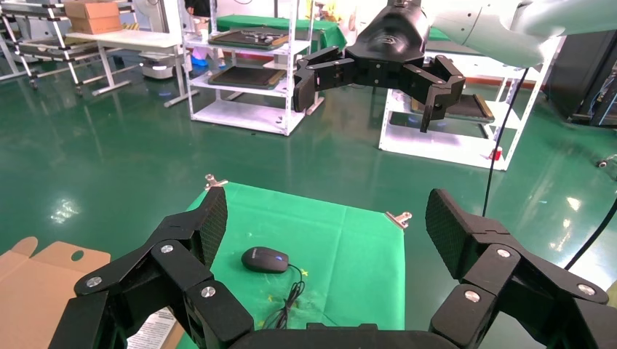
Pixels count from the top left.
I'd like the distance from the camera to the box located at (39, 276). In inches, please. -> The camera is 27.2 in from the box located at (39, 276).
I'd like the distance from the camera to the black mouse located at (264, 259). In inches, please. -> The camera is 24.8 in from the black mouse located at (264, 259).
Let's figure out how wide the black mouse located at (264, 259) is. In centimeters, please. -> I'd put it at 4.7 cm.
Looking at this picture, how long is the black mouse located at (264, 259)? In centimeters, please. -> 9.3 cm.
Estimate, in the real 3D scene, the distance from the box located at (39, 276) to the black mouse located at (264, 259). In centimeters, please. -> Estimated: 51.1 cm.
